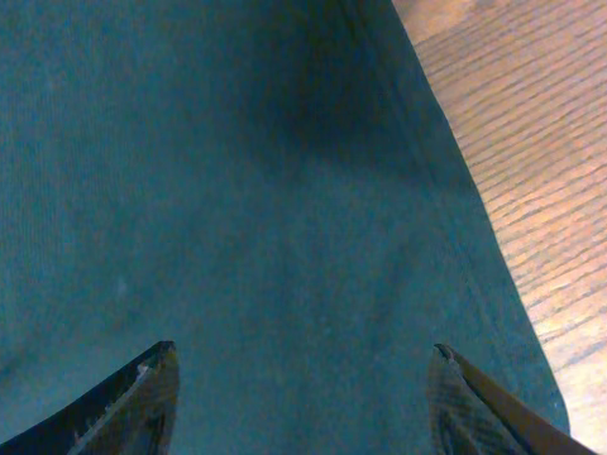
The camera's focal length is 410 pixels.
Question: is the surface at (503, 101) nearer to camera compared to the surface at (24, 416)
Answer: yes

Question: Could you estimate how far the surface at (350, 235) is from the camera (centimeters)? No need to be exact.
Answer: 19 cm

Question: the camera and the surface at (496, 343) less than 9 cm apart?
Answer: no

